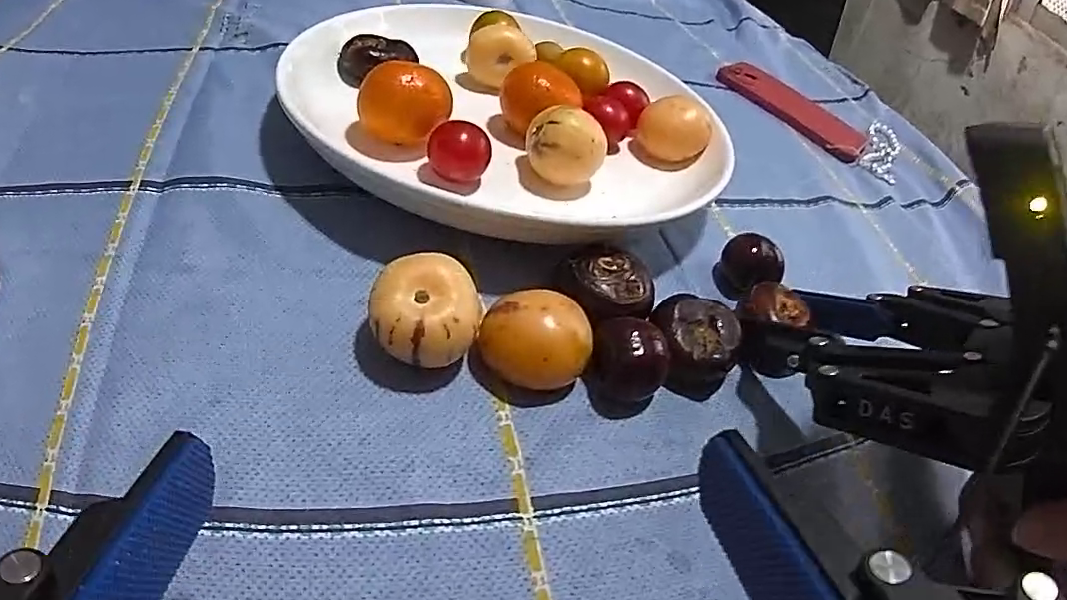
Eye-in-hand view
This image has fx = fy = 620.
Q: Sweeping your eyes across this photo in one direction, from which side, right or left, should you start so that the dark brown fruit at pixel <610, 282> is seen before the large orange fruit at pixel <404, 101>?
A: right
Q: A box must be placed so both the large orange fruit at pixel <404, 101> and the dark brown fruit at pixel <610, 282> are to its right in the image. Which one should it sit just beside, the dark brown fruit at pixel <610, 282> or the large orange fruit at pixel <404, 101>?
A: the large orange fruit
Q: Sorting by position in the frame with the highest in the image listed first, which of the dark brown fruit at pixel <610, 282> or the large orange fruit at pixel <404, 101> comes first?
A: the large orange fruit
